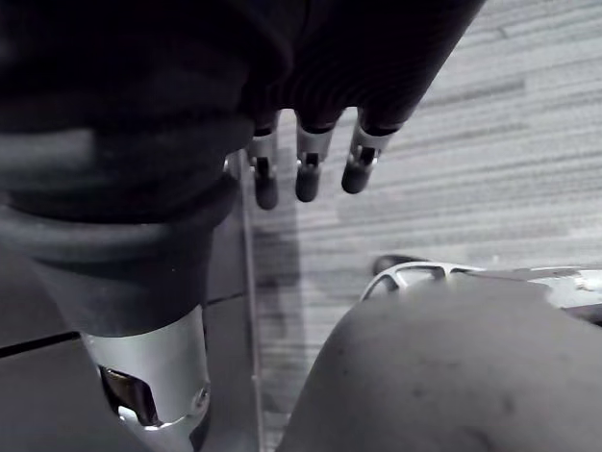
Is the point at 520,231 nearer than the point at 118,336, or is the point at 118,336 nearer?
the point at 118,336

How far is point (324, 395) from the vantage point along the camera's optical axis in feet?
0.39

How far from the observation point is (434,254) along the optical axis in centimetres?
53.4

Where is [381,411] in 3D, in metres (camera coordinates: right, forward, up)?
(0.027, 0.097, -0.063)

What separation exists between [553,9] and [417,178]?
1.159ft

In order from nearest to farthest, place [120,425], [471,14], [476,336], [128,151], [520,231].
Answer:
1. [128,151]
2. [471,14]
3. [476,336]
4. [120,425]
5. [520,231]

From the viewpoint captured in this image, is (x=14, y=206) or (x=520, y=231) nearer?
(x=14, y=206)

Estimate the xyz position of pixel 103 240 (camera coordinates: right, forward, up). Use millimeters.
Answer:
(-42, 61, -3)

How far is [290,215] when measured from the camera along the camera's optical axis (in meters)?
0.63

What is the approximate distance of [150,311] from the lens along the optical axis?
86 millimetres

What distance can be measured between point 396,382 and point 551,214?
1.763 feet

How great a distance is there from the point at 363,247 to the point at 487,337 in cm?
44.6

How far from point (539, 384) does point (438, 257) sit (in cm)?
46.6

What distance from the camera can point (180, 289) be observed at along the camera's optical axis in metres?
0.09

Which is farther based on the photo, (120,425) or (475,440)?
(120,425)

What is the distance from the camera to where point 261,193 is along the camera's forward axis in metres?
0.19

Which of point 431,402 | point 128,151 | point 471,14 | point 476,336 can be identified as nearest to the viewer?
point 128,151

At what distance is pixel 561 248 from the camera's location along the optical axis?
0.48 metres

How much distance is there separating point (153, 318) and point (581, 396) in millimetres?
138

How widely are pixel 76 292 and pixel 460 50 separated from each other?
0.67 m

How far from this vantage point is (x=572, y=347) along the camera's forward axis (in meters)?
0.12

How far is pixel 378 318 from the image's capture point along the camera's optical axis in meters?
0.16

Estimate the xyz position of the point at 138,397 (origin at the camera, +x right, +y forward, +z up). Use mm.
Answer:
(-61, 105, -65)
